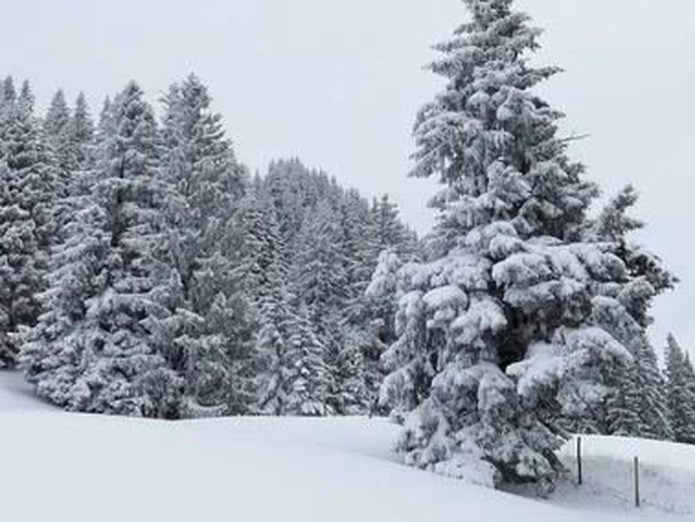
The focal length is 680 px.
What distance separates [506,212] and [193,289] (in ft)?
44.4

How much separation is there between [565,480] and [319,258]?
35695 millimetres

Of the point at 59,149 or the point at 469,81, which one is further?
the point at 59,149

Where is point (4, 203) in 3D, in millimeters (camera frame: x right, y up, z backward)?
(-16897, 2845, -32351)

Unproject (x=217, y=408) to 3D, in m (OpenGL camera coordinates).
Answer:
(-4.86, -5.54, -25.29)

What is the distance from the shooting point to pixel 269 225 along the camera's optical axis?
175 ft

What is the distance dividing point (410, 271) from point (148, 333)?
42.5 feet

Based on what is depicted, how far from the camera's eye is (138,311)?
2601 cm

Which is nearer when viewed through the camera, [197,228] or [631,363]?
[631,363]

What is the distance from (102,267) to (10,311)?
828cm

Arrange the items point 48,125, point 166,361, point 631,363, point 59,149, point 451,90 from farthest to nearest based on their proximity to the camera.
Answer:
point 48,125, point 59,149, point 166,361, point 451,90, point 631,363

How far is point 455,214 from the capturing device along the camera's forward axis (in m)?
16.9

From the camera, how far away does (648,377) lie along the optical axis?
5419 centimetres

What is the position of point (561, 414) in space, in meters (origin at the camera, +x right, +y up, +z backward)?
(5.24, -3.76, -17.05)

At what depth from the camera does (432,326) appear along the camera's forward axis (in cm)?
1598

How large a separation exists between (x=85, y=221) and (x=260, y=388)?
53.8 ft

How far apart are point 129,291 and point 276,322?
49.5ft

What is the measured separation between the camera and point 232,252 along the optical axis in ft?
90.8

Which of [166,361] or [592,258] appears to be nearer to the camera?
[592,258]

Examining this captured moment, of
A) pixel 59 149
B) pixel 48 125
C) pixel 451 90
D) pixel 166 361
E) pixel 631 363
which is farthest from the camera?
pixel 48 125

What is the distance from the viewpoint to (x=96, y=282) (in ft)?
85.3

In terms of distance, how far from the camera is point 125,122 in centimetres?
2767

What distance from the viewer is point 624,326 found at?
1601cm
